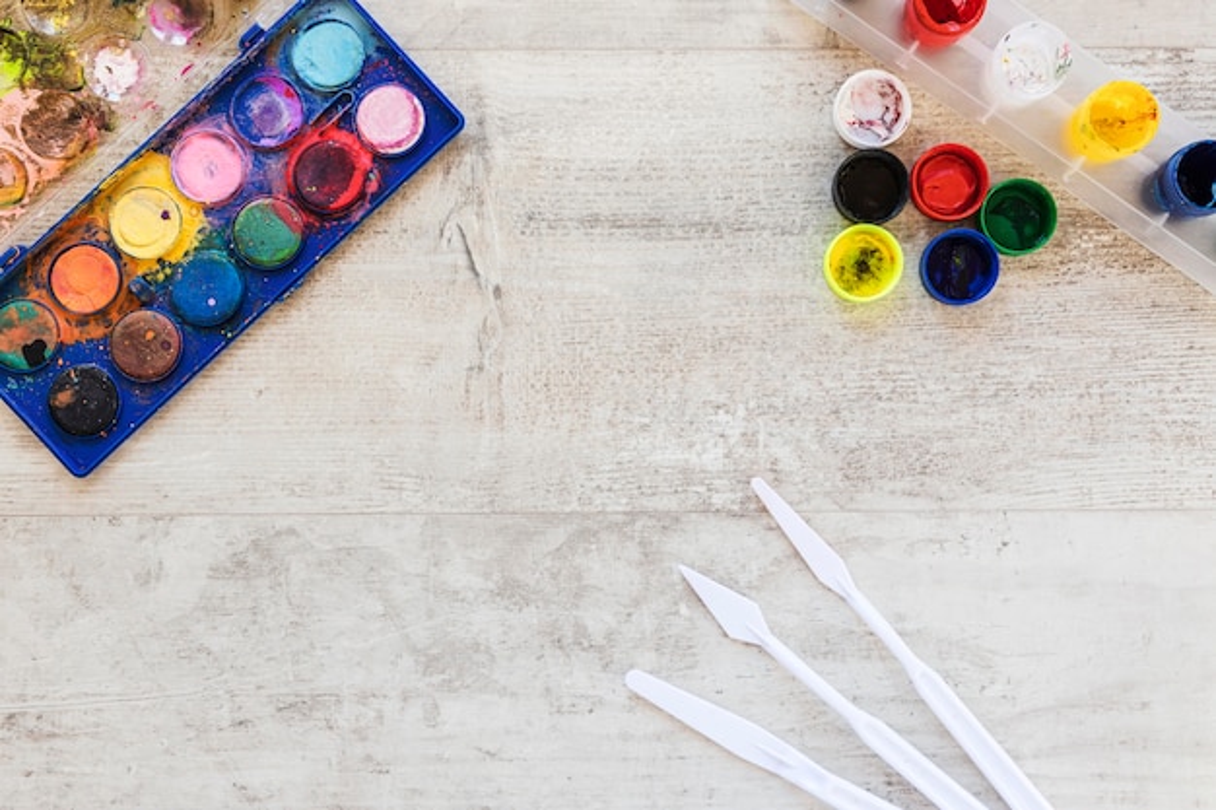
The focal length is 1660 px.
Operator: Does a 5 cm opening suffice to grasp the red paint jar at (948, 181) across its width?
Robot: yes
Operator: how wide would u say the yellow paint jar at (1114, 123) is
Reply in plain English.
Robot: 3.3 cm, roughly.
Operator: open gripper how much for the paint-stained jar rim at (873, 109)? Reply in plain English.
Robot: Probably around 2.8 cm.
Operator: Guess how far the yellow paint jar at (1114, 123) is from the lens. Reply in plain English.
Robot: Its depth is about 55.3 cm.
